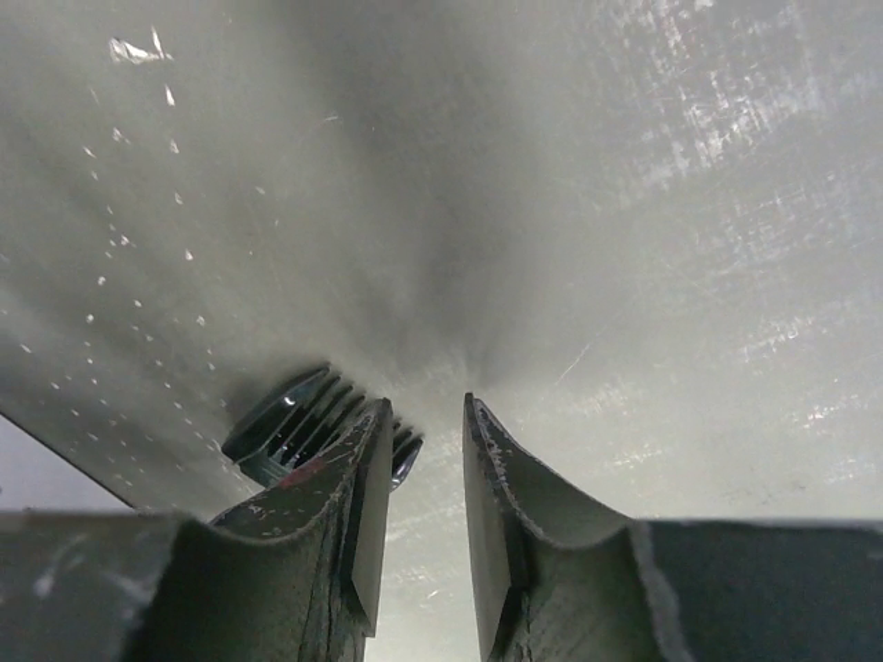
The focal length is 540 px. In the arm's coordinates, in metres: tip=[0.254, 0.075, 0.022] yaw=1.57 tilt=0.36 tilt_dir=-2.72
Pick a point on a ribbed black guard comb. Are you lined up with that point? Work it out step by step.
Ribbed black guard comb: pixel (308, 410)
Spot straight below the gripper: (434, 383)
Error right in the picture ≈ -0.038 m
Error up in the picture ≈ -0.010 m
Picture right, in the arm's axes = (cos(yaw), sin(yaw)) = (cos(1.57), sin(1.57)) = (0.001, 1.000)
Picture up, in the arm's axes = (-sin(yaw), cos(yaw)) = (-1.000, 0.001)
Move = error right × picture right + error up × picture up = -0.038 × (0.001, 1.000) + (-0.010) × (-1.000, 0.001) = (0.010, -0.038) m
Target = tip + move = (0.254, 0.075) + (0.010, -0.038) = (0.264, 0.037) m
Distance to move = √(0.010² + (-0.038)²) = 0.039 m
Lined up (within 0.02 m)? 0.039 ≥ 0.02, so no
